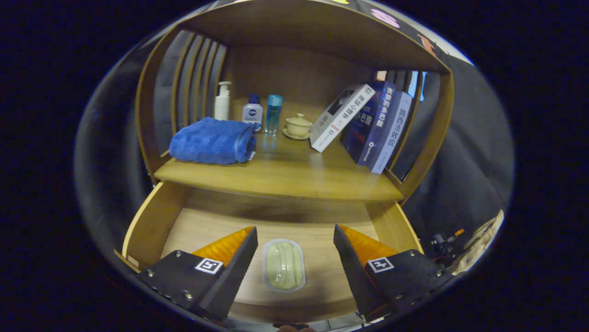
Q1. Which one is closer to the lens, the blue towel at pixel x=212, y=140 or the books at pixel x=368, y=124, in this image? Tell me briefly.
A1. Looks like the blue towel.

Q2. Guess how far the small sealed packet at pixel x=284, y=265 is from the lens. Tell me briefly.
A2. Roughly 21.3 cm.

Q3. Tell me the distance from the viewpoint to the countertop at pixel x=285, y=173. Tell me briefly.
A3. 29.1 cm, roughly.

